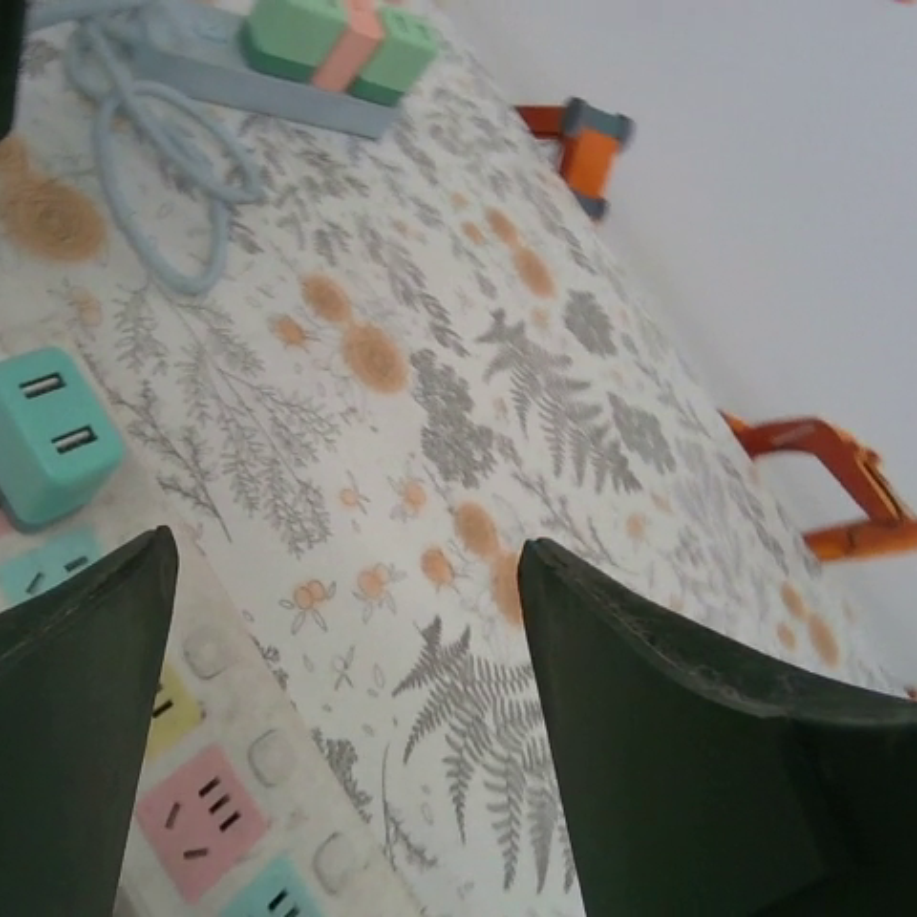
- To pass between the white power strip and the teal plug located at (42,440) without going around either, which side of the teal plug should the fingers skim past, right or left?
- right
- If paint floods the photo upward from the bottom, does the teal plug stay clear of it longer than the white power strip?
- yes
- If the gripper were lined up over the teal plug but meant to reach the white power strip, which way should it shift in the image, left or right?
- right
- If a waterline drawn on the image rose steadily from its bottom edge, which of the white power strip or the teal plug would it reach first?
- the white power strip
